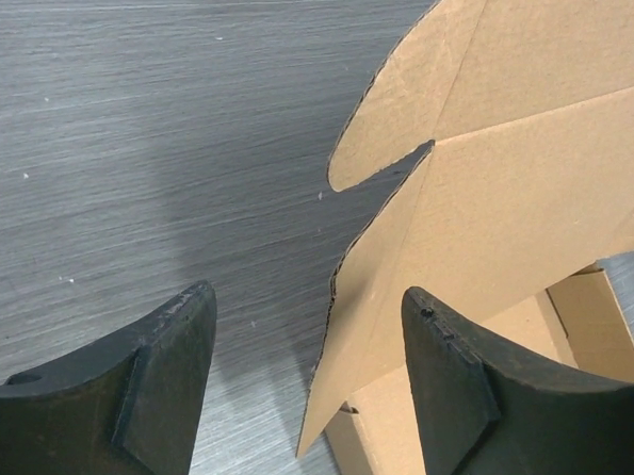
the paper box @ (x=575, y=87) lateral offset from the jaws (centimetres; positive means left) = -9.4
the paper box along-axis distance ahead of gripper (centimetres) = 6.0
